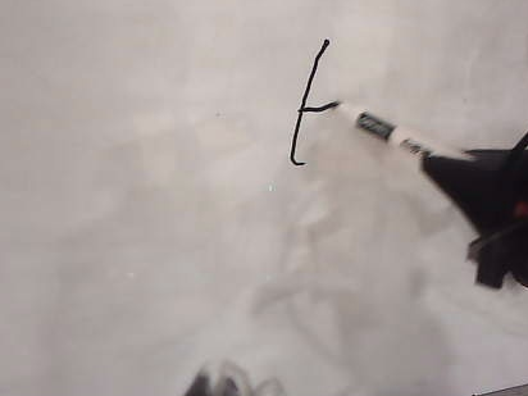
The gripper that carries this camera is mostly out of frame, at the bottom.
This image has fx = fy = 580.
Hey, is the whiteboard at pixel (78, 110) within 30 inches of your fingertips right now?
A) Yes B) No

A

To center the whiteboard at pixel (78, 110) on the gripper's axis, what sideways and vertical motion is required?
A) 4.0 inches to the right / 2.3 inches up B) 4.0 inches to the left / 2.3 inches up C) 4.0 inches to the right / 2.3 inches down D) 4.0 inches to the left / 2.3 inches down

D

